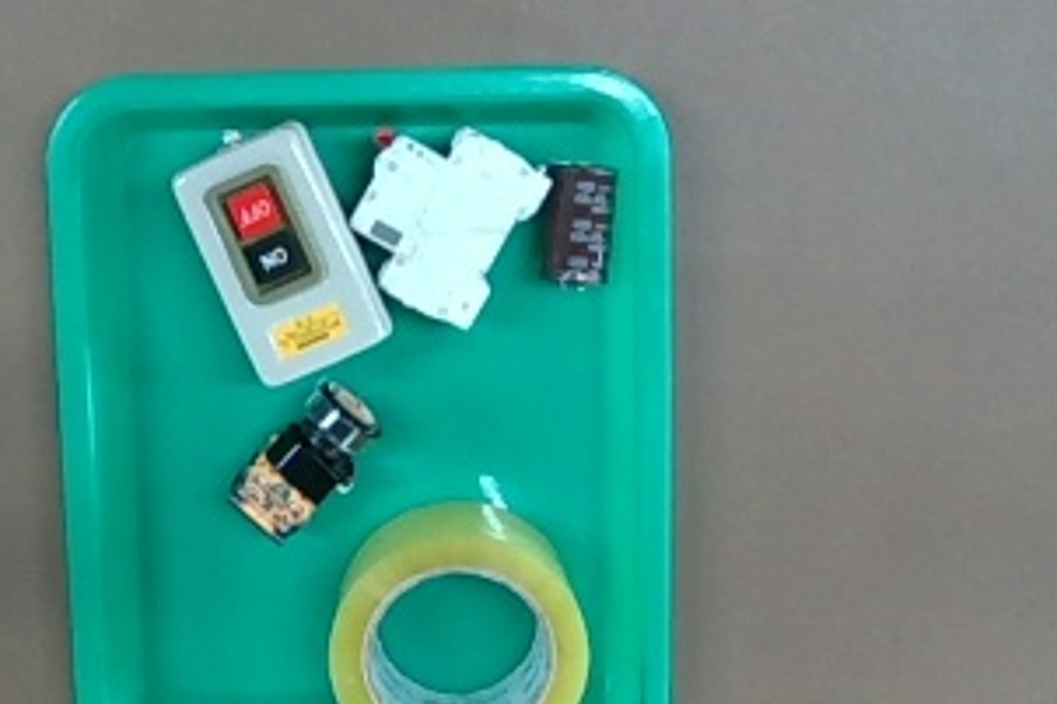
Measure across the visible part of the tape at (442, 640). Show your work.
Physical size ≈ 10.9 cm
Edges: (330, 640), (586, 640)
Size in the image = 586 - 330 = 256 px
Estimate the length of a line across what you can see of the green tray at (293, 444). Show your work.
Physical size ≈ 26.6 cm
Edges: (65, 448), (670, 438)
Size in the image = √((670 - 65)² + (448 - 438)²) = 605 px
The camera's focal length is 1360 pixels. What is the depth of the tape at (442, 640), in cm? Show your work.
Depth = focal length · physical size / size in the image = 1360 · 10.9 / 256 = 57.9 cm
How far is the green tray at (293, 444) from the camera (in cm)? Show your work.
Depth = focal length · physical size / size in the image = 1360 · 26.6 / 605 = 59.8 cm
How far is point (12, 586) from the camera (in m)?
0.625
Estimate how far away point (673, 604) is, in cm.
63.1
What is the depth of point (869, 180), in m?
0.606
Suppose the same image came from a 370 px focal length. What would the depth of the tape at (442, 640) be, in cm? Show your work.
Depth = focal length · physical size / size in the image = 370 · 10.9 / 256 = 15.8 cm
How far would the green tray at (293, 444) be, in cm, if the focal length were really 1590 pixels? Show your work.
Depth = focal length · physical size / size in the image = 1590 · 26.6 / 605 = 69.9 cm
